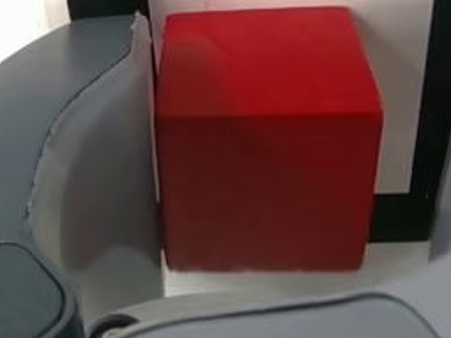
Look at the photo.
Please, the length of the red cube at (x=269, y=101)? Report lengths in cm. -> 5.4cm
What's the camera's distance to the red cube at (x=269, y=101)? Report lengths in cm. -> 12.2cm
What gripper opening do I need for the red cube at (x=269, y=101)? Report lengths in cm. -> 3.9cm
